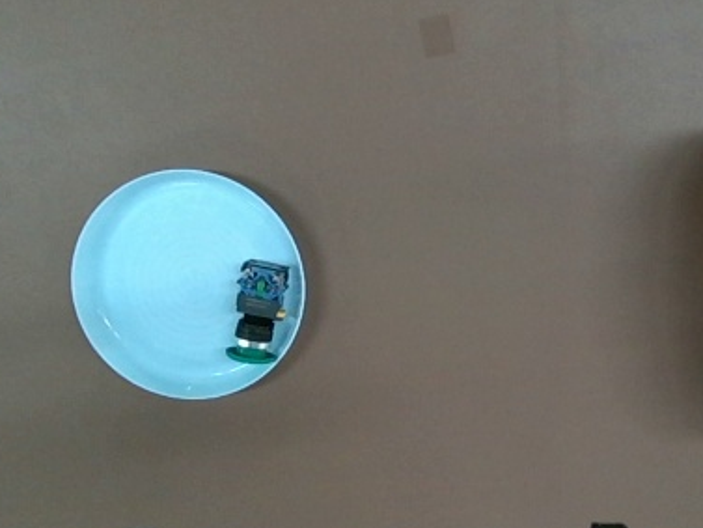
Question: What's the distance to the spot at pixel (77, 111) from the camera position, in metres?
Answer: Roughly 0.590 metres from the viewpoint.

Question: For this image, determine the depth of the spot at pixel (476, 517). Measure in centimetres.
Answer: I'd say 60.8 centimetres.

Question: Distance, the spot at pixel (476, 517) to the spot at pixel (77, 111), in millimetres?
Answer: Roughly 465 millimetres.

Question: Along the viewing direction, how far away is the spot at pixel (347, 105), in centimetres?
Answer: Close to 56.7 centimetres.

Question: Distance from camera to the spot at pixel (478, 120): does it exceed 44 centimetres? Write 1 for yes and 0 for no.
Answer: 1

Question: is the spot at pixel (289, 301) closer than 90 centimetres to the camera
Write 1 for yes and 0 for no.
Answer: 1

